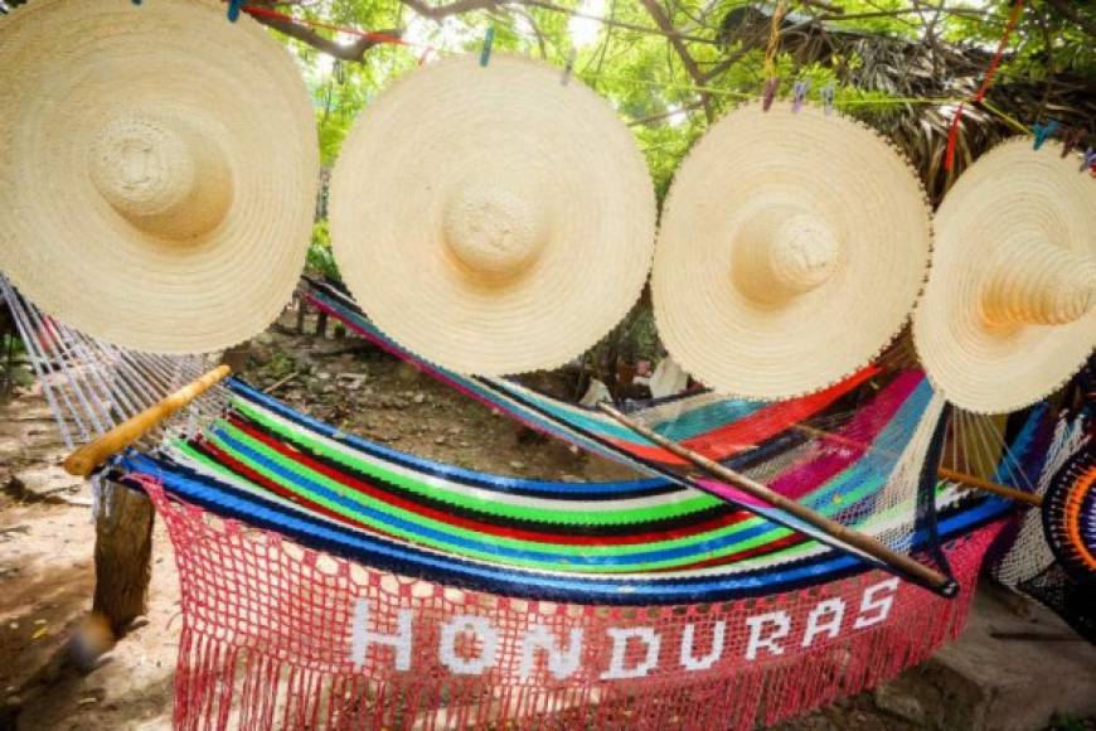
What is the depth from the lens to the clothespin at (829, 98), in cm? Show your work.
Opposite edges: (828, 82), (828, 114)
Physical span parallel to the image plane ≈ 7.7 cm
Span in the image = 114 - 82 = 32 px
Focal length ≈ 550 px
Depth = focal length × physical span / span in the image = 550 × 7.7 / 32 = 132.3 cm
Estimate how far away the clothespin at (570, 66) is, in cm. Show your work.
Opposite edges: (573, 48), (563, 85)
Physical span parallel to the image plane ≈ 8.6 cm
Span in the image = √((573 - 563)² + (85 - 48)²) = 38 px
Depth = focal length × physical span / span in the image = 550 × 8.6 / 38 = 124.5 cm
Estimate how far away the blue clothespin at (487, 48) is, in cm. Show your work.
Opposite edges: (491, 26), (483, 67)
Physical span parallel to the image plane ≈ 9.1 cm
Span in the image = √((491 - 483)² + (67 - 26)²) = 42 px
Depth = focal length × physical span / span in the image = 550 × 9.1 / 42 = 119.2 cm
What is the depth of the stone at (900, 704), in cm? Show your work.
Opposite edges: (873, 692), (925, 715)
Physical span parallel to the image plane ≈ 26.0 cm
Span in the image = √((925 - 873)² + (715 - 692)²) = 57 px
Depth = focal length × physical span / span in the image = 550 × 26.0 / 57 = 250.9 cm
